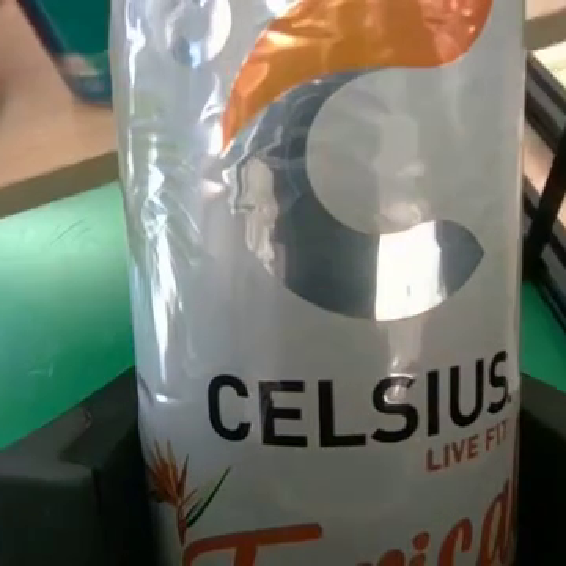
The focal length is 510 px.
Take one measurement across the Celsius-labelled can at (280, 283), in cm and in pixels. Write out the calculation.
True span ≈ 4.8 cm
Edges: (132, 283), (518, 283)
Apparent span = 518 - 132 = 386 px
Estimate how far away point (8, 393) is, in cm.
28.8
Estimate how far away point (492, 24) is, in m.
0.058
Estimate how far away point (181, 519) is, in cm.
6.2
